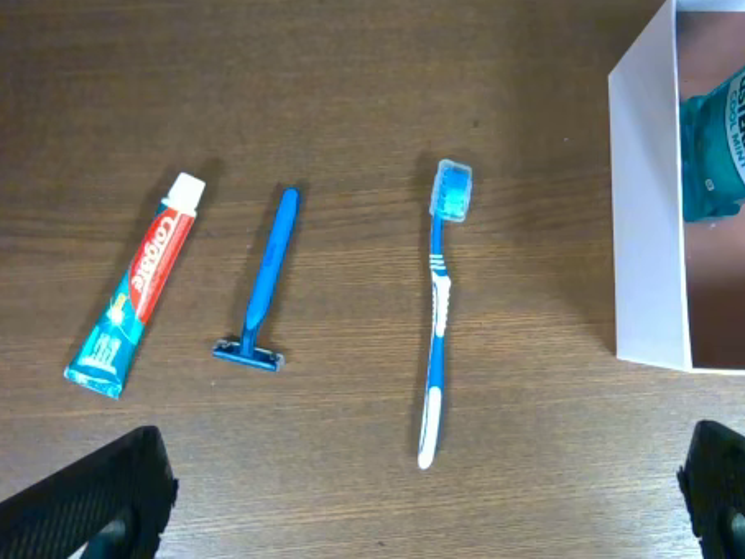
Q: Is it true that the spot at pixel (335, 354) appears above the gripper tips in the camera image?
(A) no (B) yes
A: (B) yes
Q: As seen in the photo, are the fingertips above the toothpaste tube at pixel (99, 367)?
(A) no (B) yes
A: (A) no
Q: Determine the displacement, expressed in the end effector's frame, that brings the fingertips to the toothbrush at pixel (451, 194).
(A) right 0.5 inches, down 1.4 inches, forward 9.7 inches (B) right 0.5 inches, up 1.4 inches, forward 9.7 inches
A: (A) right 0.5 inches, down 1.4 inches, forward 9.7 inches
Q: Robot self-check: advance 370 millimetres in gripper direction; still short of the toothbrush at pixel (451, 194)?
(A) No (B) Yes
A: (A) No
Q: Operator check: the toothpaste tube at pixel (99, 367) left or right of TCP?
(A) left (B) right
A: (A) left
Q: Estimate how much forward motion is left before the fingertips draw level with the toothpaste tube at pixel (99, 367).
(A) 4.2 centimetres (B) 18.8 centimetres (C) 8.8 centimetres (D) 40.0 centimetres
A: (B) 18.8 centimetres
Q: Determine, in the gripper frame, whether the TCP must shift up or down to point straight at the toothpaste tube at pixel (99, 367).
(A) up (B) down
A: (B) down
